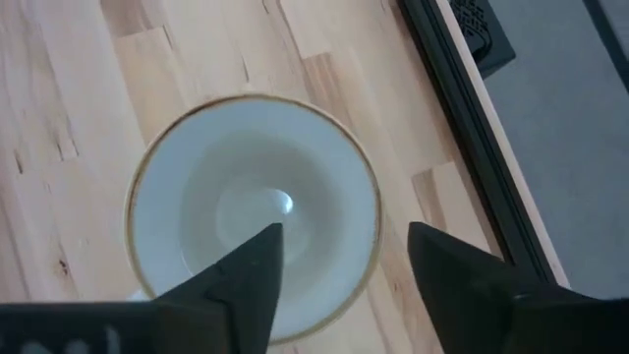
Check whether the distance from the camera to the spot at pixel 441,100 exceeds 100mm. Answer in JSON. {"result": true}
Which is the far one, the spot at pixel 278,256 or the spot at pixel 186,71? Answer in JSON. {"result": "spot at pixel 186,71"}
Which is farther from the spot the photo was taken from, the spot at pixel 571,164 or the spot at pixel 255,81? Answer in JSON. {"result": "spot at pixel 571,164"}
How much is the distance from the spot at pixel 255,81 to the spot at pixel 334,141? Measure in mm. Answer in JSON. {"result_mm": 144}
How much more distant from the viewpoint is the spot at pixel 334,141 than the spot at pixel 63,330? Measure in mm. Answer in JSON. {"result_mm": 90}
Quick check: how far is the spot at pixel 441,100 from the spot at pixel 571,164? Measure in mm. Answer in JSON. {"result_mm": 1301}
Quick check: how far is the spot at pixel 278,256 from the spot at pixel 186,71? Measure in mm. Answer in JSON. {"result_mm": 199}
